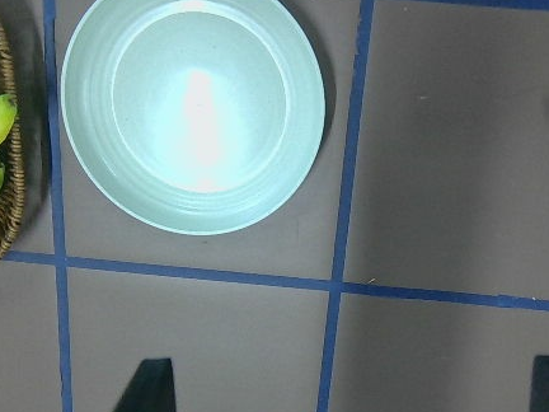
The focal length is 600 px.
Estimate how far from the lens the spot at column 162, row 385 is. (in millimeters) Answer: Somewhere near 132 mm.
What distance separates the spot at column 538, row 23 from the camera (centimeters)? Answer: 42.1 cm.
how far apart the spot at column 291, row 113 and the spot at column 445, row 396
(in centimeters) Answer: That's roughly 28.2 cm.
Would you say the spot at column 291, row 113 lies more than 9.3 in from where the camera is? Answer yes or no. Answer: Yes
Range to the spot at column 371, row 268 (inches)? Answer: Roughly 19.2 in from the viewpoint.
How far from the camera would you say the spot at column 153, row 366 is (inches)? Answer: 5.4 in, roughly.
